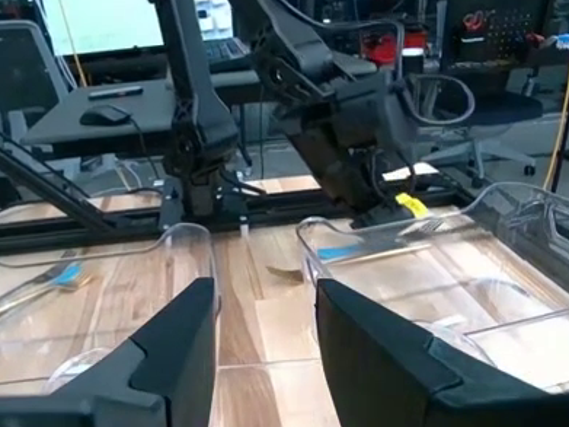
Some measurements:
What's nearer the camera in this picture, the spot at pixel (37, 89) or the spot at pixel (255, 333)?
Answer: spot at pixel (255, 333)
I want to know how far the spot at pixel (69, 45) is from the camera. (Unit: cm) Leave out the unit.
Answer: 269.8
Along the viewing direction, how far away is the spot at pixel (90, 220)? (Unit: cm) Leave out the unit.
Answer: 63.2
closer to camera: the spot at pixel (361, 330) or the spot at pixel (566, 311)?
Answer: spot at pixel (361, 330)
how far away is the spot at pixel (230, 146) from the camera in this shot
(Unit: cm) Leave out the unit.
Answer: 62.0
